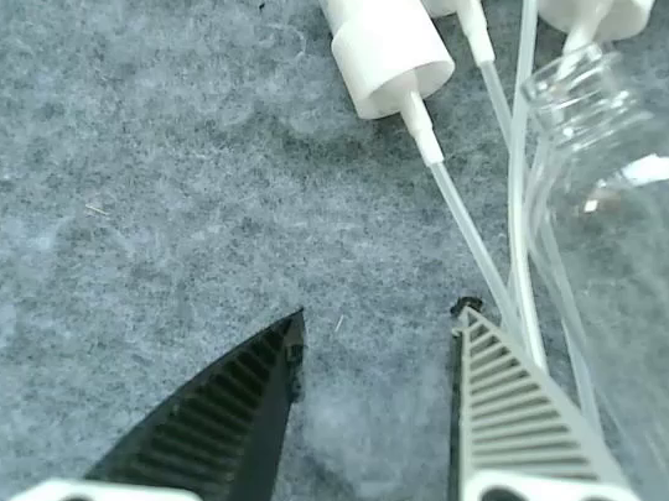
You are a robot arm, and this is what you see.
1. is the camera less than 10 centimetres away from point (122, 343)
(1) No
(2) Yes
1
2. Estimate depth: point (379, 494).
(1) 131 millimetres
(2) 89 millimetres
1
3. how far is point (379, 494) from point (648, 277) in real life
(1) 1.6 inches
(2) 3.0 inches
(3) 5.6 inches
2
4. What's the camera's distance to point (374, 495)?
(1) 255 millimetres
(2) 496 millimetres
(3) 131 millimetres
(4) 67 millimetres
3
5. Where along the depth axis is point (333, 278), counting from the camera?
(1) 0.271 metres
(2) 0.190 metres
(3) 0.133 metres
3
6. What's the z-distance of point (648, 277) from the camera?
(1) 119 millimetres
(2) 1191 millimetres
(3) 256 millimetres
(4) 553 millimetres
1
